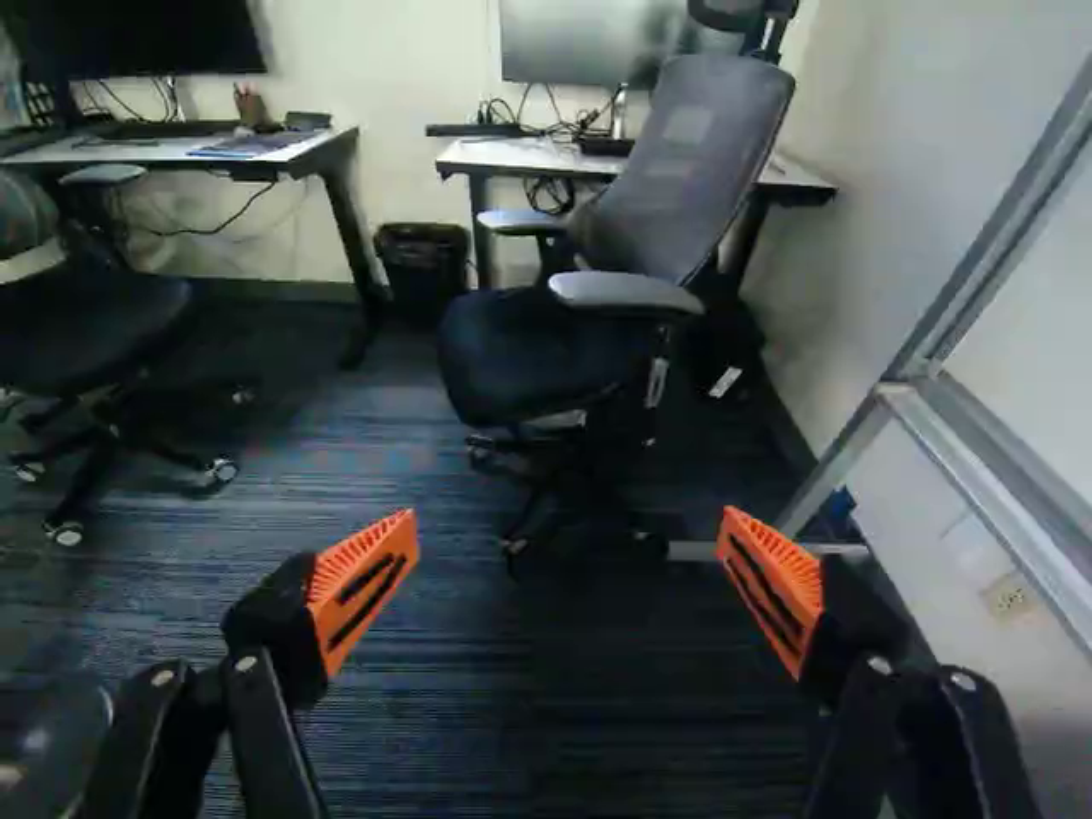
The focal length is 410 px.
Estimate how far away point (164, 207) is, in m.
1.708
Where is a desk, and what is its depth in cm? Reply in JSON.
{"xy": [470, 156], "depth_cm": 120.7}
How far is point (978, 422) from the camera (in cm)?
54.0
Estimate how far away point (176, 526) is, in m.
1.105
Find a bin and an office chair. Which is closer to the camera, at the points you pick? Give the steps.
Bin: pixel (422, 263), depth ≈ 166.3 cm
Office chair: pixel (638, 222), depth ≈ 81.3 cm
Comparison: 81.3 < 166.3
Closer: office chair
